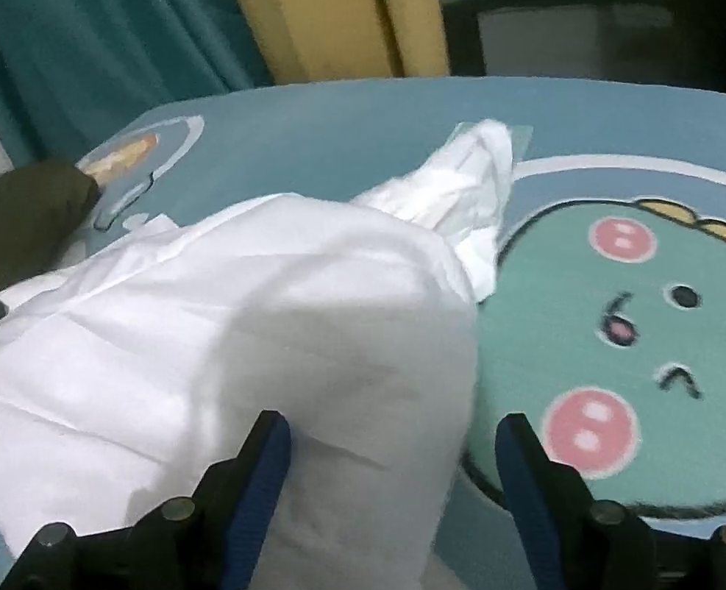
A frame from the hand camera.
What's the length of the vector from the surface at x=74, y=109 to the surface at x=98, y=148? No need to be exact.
13 cm
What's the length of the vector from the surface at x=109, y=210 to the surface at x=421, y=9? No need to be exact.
40 cm
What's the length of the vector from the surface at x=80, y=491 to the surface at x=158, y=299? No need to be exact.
8 cm
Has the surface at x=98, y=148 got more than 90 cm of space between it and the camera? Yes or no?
No
